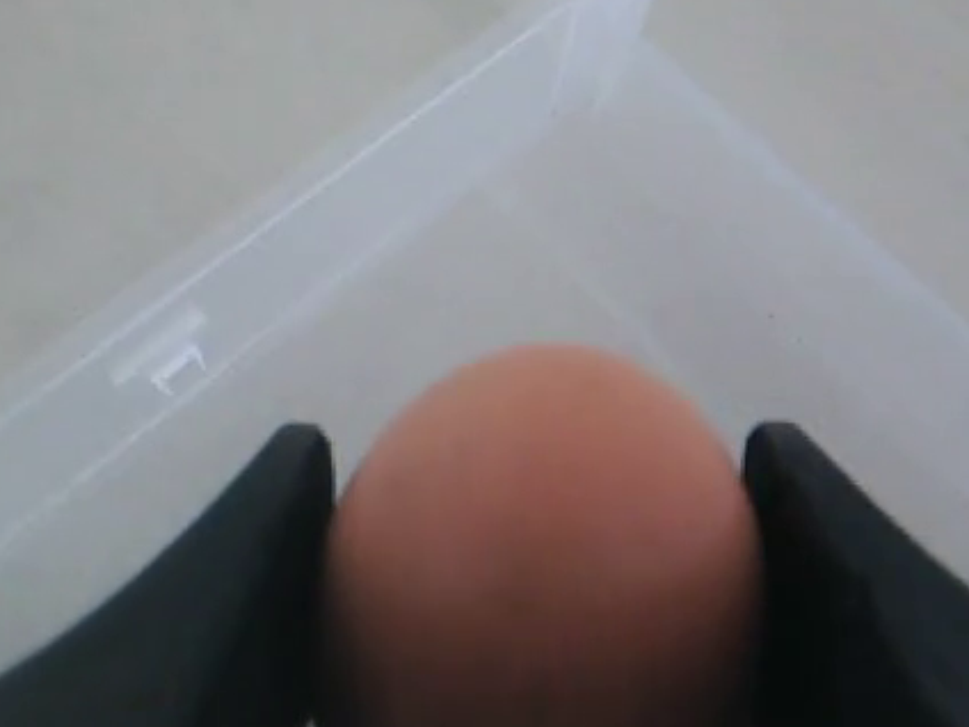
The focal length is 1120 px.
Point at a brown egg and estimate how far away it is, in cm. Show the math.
Position in the image: (474, 670)
Edge pixels: (325, 573), (759, 573)
Span in the image = 759 - 325 = 434 px
Physical span ≈ 3.9 cm
Distance = focal length × physical span / span in the image = 1120 × 3.9 / 434 = 10.1 cm
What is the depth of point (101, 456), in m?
0.322
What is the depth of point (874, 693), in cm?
8.1
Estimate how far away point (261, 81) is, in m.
0.390
